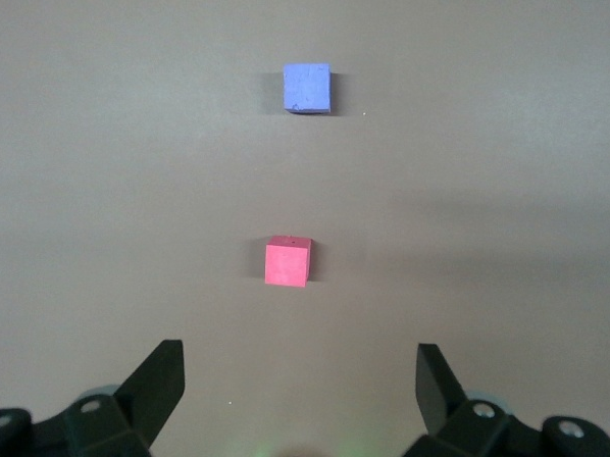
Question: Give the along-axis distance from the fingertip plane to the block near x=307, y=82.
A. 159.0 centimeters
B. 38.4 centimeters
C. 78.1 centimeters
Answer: B

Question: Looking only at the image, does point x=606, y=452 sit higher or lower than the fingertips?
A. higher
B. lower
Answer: B

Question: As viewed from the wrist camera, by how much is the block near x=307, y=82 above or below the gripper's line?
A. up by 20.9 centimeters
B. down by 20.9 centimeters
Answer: A

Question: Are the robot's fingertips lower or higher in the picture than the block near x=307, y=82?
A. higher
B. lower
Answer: B

